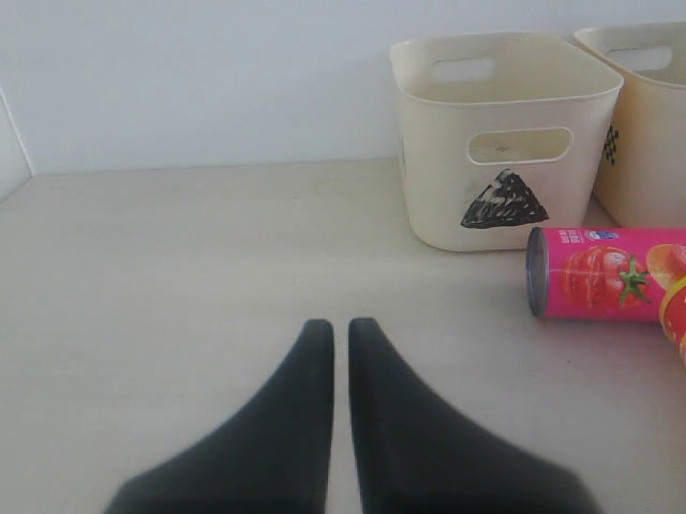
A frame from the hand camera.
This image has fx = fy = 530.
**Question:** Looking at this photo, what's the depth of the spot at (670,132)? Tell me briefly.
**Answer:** The spot at (670,132) has a depth from the camera of 423 mm.

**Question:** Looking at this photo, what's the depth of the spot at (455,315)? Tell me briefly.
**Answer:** The spot at (455,315) has a depth from the camera of 414 mm.

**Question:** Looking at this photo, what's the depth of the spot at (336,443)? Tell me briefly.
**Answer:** The spot at (336,443) has a depth from the camera of 319 mm.

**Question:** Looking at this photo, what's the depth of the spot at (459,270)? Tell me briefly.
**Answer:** The spot at (459,270) has a depth from the camera of 466 mm.

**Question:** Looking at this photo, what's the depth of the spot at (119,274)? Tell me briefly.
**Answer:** The spot at (119,274) has a depth from the camera of 496 mm.

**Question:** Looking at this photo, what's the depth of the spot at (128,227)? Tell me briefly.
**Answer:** The spot at (128,227) has a depth from the camera of 575 mm.

